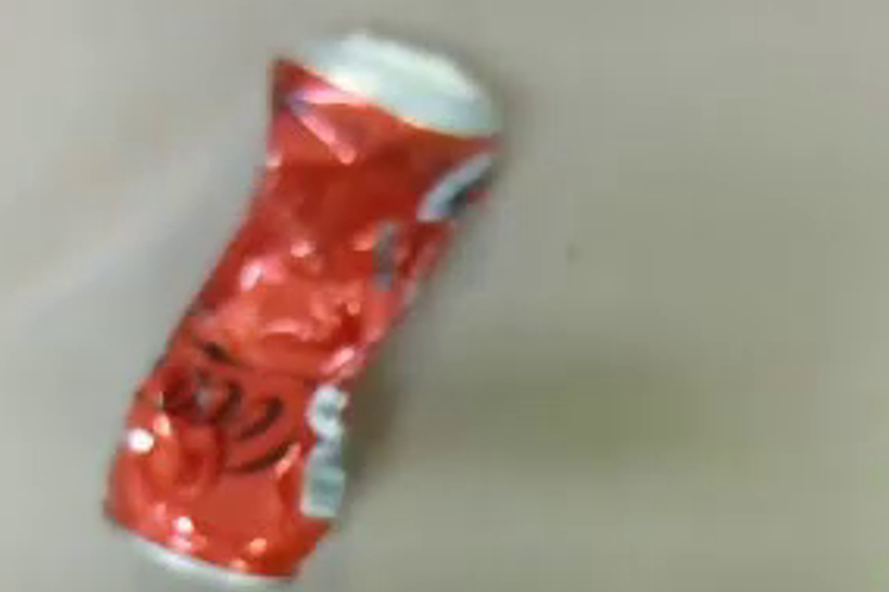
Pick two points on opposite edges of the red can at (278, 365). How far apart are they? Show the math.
True size ≈ 12.4 cm
Opposite edges: (191, 568), (416, 48)
Size in the image = √((416 - 191)² + (568 - 48)²) = 567 px
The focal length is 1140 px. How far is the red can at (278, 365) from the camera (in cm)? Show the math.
Depth = focal length · true size / size in the image = 1140 · 12.4 / 567 = 24.9 cm
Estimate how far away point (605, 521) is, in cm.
29.4
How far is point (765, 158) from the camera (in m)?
0.26
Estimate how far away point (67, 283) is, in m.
0.28
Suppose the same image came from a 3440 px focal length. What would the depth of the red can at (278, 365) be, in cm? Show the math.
Depth = focal length · true size / size in the image = 3440 · 12.4 / 567 = 75.2 cm
